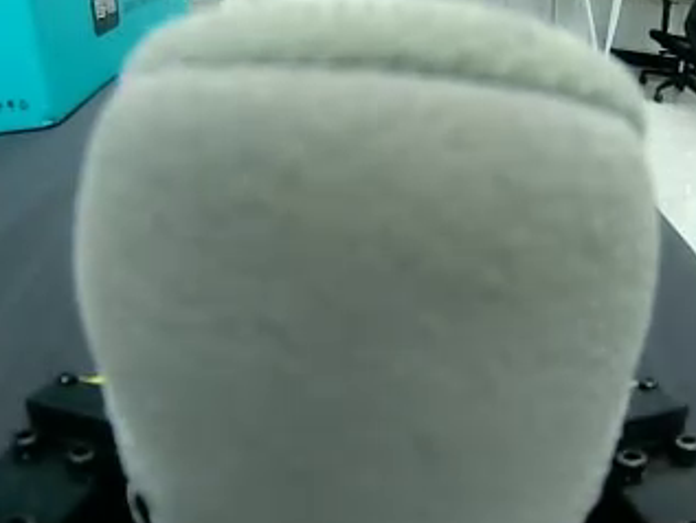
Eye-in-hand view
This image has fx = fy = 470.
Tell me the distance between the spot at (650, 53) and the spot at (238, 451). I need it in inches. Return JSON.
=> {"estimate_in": 152.3}
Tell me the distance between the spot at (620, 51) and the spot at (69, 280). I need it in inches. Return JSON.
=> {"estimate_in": 145.3}
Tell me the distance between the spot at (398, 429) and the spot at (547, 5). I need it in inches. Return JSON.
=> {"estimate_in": 135.5}
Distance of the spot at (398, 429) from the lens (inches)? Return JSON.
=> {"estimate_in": 1.7}
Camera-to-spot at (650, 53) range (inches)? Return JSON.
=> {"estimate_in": 107.0}
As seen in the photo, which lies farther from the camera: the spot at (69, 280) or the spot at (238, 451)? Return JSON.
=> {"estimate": "spot at (69, 280)"}
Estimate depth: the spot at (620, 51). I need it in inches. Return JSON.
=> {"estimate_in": 108.5}
